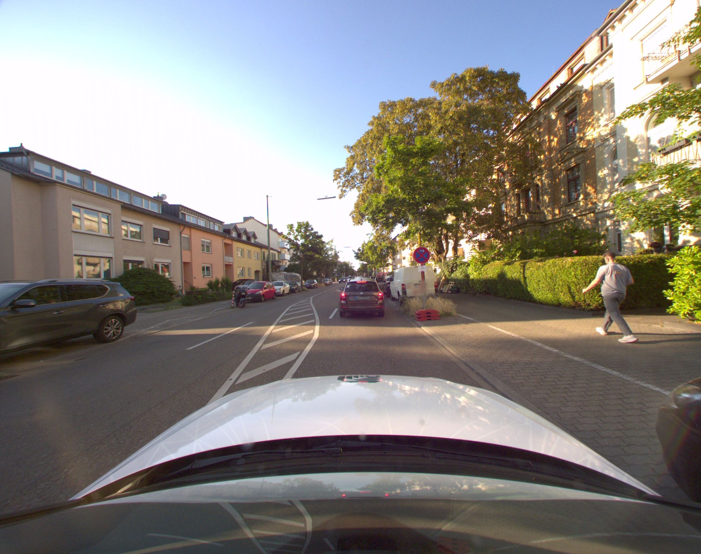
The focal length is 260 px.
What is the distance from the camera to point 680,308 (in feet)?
18.6

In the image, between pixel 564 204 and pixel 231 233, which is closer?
pixel 564 204

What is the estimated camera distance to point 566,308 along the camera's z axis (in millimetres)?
8774

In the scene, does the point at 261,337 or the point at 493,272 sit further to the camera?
the point at 493,272

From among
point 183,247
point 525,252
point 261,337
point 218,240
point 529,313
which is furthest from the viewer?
point 218,240

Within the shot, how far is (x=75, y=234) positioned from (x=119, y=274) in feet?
12.5

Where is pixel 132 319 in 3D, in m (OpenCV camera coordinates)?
(-7.08, 1.39, 8.33)

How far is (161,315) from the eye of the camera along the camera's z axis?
42.8 feet

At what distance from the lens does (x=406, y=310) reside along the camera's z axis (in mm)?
10825

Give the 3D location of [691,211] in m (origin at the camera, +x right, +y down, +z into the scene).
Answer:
(7.12, -1.33, 5.56)

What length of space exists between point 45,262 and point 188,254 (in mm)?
13470

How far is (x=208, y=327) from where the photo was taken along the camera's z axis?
913 cm

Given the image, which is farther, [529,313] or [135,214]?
[135,214]

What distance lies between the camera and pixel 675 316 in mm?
5801

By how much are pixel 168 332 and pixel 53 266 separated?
1358 cm

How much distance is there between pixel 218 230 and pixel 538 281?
126ft

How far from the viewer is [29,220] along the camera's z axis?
49.1 feet

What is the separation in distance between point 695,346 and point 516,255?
10.2 m

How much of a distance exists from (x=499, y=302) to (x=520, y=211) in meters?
15.0

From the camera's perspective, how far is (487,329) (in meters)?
6.90

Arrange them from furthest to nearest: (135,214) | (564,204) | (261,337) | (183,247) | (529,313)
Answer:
(183,247), (135,214), (564,204), (529,313), (261,337)

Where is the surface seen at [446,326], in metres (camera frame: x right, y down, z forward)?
(2.64, 1.47, 7.65)

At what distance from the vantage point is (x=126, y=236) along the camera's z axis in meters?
21.4
